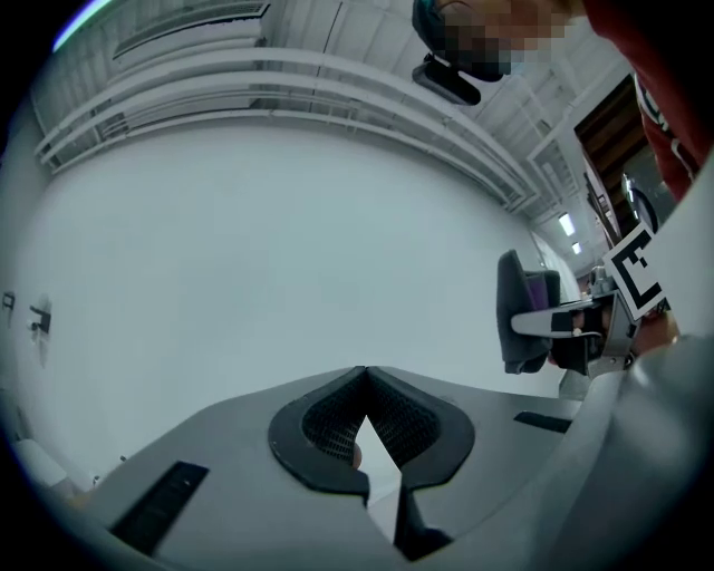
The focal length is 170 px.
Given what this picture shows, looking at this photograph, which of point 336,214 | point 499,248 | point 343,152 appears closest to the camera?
point 336,214

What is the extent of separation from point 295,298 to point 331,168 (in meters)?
0.78

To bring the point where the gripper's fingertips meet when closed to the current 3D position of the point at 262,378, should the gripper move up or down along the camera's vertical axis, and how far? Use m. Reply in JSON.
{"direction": "down", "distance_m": 0.221}

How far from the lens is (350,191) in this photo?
0.82 m

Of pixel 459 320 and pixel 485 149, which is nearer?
pixel 459 320

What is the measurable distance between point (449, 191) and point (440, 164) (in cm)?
45.3

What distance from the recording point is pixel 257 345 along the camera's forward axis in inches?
17.17

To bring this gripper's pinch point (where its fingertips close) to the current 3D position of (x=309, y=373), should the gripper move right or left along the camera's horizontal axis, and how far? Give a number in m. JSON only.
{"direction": "left", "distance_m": 0.160}

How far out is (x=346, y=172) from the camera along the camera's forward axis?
87.0cm

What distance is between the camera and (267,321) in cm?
47.2

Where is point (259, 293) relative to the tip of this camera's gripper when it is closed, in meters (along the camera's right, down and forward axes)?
(-0.334, -0.020, 0.384)

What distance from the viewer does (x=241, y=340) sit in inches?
16.72

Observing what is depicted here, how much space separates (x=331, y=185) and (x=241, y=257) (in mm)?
566

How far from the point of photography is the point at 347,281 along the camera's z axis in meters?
0.61

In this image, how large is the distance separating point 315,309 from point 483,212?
1.74 m

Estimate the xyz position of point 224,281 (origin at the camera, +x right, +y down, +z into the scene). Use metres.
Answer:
(-0.448, -0.006, 0.467)

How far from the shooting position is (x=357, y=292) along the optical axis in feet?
2.00

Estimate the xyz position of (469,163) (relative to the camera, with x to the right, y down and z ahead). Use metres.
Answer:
(1.136, -1.262, 1.354)

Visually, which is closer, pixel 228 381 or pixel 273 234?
pixel 228 381

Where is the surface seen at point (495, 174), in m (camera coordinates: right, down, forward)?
(1.612, -1.302, 1.465)

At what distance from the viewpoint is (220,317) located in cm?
42.5

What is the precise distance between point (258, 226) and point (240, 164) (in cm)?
47.9

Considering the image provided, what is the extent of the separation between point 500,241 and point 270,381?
1.88 meters

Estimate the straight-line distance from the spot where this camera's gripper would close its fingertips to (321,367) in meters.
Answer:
0.43

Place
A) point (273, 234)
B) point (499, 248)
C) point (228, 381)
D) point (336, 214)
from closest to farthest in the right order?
1. point (228, 381)
2. point (273, 234)
3. point (336, 214)
4. point (499, 248)

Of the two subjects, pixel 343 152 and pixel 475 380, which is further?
pixel 343 152

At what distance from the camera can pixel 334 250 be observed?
0.65m
